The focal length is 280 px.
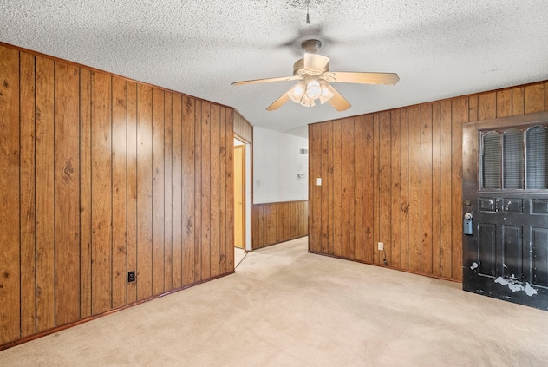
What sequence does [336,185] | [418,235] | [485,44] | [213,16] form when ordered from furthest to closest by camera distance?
[336,185], [418,235], [485,44], [213,16]

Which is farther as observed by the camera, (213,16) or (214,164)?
(214,164)

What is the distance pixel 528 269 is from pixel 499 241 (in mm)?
346

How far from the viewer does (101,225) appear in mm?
2670

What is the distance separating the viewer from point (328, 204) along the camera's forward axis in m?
4.85

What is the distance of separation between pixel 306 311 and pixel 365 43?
95.5 inches

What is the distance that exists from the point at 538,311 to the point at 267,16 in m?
3.67

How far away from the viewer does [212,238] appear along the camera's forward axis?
3684mm

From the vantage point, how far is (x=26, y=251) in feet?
7.34

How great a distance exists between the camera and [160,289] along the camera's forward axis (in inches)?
123

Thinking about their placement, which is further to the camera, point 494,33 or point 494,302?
point 494,302

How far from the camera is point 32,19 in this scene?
1.81 m

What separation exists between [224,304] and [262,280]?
0.79 meters

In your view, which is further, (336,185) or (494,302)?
(336,185)

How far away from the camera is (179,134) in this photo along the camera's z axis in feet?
10.9

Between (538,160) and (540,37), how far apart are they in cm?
137

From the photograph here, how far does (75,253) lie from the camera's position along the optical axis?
2.50 m

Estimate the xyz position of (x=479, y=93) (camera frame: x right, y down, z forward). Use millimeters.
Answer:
(2484, -1088, 3336)

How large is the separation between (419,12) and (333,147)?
3043 mm

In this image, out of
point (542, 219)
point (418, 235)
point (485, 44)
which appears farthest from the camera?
point (418, 235)

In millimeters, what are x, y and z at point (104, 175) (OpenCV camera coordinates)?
(-1641, -76, 2691)

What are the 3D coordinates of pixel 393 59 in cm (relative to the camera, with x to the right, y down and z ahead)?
(104, -108, 241)

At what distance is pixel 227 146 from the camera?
390 cm
